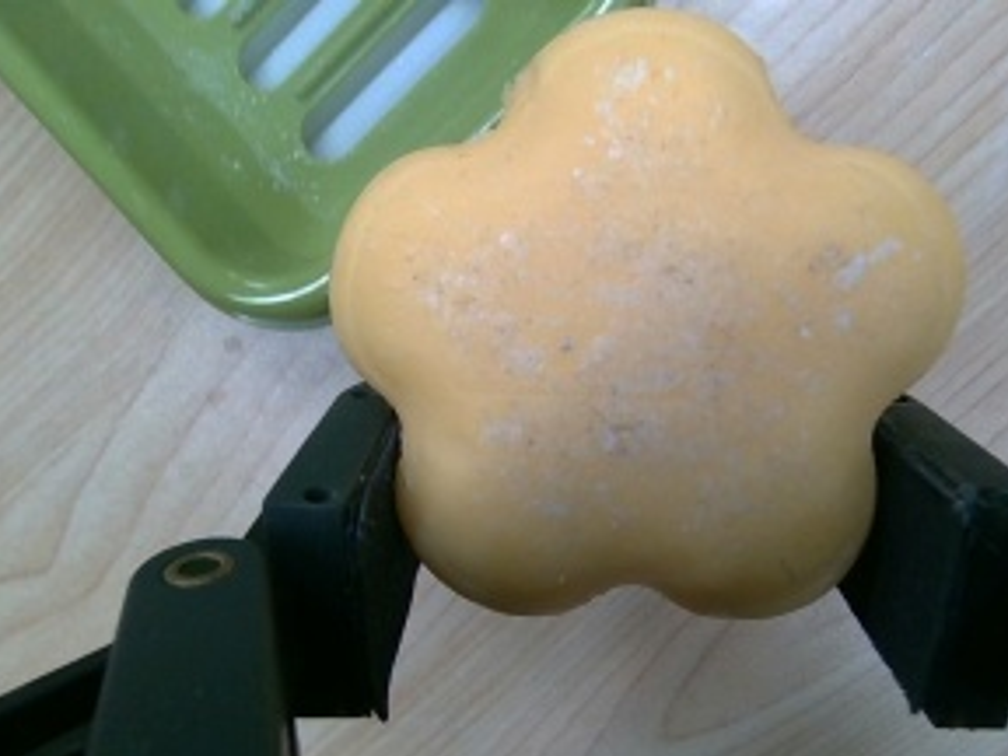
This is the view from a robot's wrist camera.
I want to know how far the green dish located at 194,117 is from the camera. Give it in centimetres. Approximately 14.1 cm.
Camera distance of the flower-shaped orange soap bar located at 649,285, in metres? Approximately 0.069 m.
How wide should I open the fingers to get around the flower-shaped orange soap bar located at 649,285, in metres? Approximately 0.059 m.
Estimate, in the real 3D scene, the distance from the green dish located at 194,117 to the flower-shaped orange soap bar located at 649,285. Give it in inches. Approximately 4.5 in.
